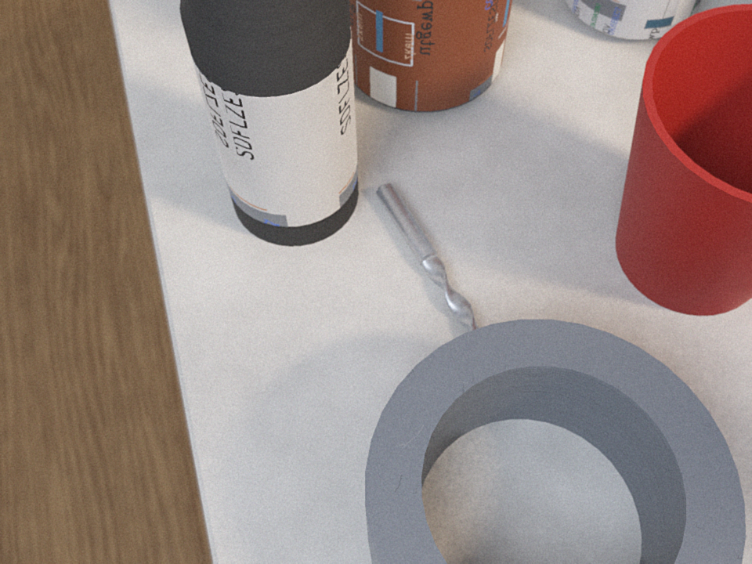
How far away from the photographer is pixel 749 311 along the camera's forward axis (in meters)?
0.322

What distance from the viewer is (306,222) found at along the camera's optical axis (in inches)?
12.78

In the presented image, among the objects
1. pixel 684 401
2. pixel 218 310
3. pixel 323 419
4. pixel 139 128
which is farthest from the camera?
pixel 139 128

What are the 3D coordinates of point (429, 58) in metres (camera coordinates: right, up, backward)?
(0.022, 0.091, -0.338)

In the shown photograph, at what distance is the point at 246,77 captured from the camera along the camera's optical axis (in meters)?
0.254

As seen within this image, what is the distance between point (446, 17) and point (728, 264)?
0.454ft

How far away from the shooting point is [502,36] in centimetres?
35.4

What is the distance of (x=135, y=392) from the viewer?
3.946 feet

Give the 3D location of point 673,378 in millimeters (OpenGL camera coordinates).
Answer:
(92, -30, -257)

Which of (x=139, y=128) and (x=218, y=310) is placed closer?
(x=218, y=310)

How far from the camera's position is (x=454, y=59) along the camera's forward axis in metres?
0.341

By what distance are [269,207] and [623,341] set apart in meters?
0.138

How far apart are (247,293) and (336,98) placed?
0.091 meters

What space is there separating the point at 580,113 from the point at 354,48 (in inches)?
4.11

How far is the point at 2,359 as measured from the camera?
1.230m

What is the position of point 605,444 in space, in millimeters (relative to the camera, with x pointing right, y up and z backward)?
(79, -56, -288)

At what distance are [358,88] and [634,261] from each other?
0.148m

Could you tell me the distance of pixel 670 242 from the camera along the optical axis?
0.283m

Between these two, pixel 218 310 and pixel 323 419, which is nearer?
pixel 323 419

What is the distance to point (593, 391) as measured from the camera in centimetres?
26.6

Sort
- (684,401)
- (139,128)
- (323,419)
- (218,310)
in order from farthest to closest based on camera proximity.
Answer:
(139,128) → (218,310) → (323,419) → (684,401)

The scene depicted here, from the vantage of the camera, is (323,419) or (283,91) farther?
(323,419)

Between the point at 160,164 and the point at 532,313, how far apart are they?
170mm
